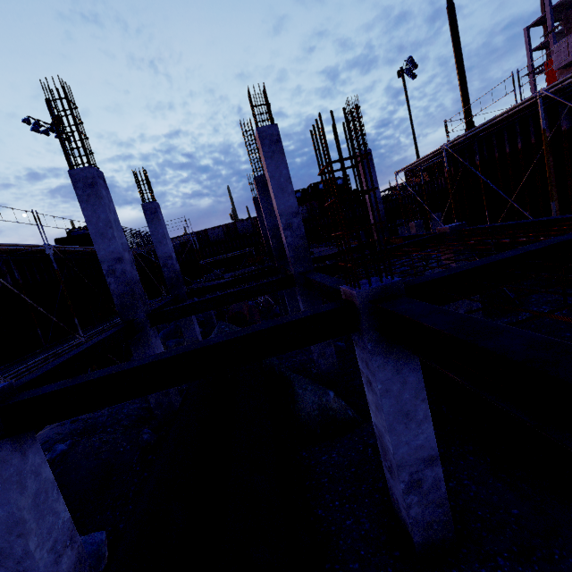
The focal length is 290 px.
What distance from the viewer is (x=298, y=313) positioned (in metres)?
3.77

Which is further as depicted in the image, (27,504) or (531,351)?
(27,504)

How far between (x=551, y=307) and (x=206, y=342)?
1074 cm

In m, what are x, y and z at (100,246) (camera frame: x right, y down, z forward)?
(-4.95, -1.06, 7.63)

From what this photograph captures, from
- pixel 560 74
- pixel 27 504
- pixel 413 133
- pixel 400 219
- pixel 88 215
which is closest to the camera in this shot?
pixel 27 504

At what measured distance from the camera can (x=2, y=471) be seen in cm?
320

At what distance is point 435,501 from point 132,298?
7.86 metres

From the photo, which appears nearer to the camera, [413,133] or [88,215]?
[88,215]

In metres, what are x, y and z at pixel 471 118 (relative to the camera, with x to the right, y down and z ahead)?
(8.50, -7.68, 13.11)

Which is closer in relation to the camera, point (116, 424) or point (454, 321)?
point (454, 321)

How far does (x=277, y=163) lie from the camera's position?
26.1 feet

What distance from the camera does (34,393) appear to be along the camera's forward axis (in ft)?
10.9

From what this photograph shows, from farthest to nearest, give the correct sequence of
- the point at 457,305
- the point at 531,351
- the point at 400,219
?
the point at 400,219
the point at 457,305
the point at 531,351

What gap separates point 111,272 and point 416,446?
797 cm

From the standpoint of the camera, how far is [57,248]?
38.9 feet

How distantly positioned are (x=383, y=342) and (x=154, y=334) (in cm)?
701

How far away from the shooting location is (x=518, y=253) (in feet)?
12.5

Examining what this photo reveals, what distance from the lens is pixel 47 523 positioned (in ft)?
11.7

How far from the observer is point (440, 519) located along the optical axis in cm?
394

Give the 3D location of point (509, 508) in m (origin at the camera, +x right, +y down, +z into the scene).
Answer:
(3.43, 3.40, 4.38)

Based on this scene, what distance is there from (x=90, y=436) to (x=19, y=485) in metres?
6.58

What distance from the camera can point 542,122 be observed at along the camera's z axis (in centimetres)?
804

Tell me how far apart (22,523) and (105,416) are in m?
7.86
